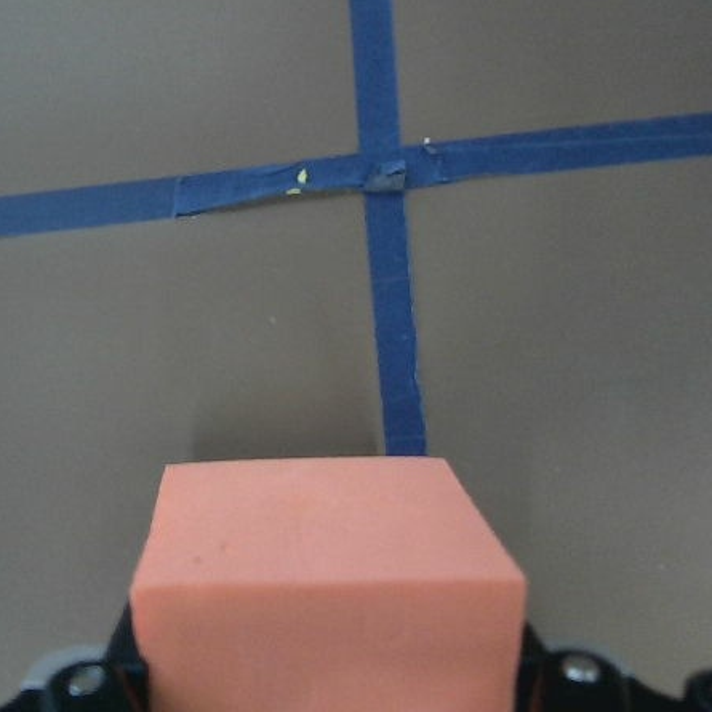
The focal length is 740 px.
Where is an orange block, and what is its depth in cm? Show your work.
Position in the image: (306, 584)
Edges: (133, 584), (524, 584)
Size in the image = 524 - 133 = 391 px
True size ≈ 6.0 cm
Distance = focal length · true size / size in the image = 740 · 6.0 / 391 = 11.4 cm
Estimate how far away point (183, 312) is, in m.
0.181
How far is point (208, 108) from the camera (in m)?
0.179
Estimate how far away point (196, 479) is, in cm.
15.2
